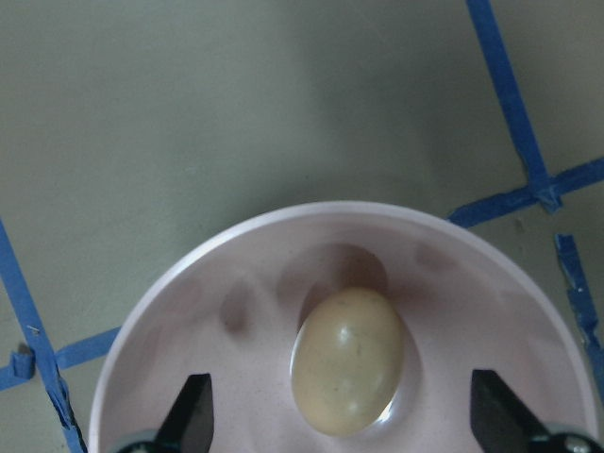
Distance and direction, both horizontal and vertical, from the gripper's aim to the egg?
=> Right: 0.1 inches; up: 0.4 inches
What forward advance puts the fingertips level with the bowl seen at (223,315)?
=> 0.9 inches
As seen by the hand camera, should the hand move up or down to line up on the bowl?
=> Up
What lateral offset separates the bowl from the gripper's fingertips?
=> Left: 1.8 inches
